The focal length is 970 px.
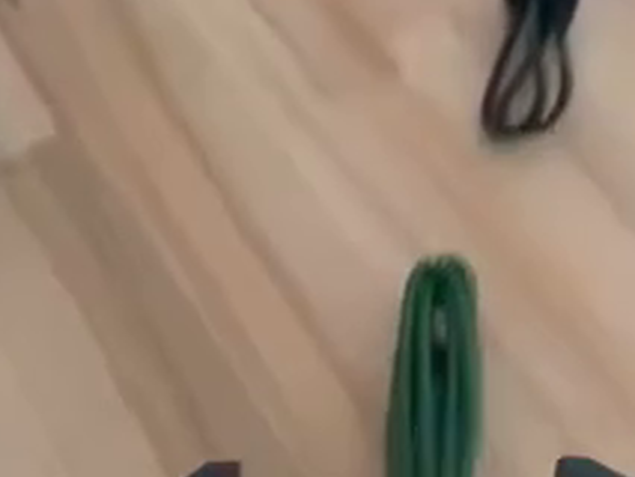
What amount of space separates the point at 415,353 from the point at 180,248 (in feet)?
0.229

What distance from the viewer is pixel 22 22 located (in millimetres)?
296

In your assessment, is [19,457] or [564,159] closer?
[19,457]

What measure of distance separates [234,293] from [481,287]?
66 mm

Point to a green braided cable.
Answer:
(418, 430)

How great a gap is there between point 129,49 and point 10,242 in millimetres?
72

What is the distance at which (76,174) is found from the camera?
26.9 cm

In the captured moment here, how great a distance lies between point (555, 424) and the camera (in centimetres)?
24.0

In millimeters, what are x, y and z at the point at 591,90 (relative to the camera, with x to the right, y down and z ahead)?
(82, -43, 295)

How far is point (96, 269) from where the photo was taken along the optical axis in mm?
255

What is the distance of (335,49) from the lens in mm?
297

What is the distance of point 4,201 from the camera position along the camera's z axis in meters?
0.264

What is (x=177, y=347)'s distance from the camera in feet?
0.802

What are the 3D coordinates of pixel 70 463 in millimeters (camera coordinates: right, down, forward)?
(-59, 54, 228)

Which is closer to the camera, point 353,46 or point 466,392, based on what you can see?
point 466,392

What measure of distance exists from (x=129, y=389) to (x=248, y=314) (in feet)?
0.118

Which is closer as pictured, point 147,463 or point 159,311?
point 147,463

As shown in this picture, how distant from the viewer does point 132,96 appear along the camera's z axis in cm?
28.4
